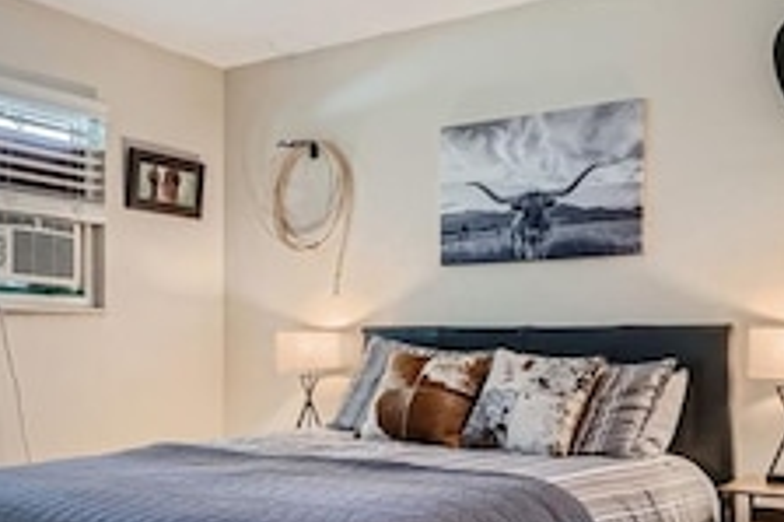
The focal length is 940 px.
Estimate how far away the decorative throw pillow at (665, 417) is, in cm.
337.1
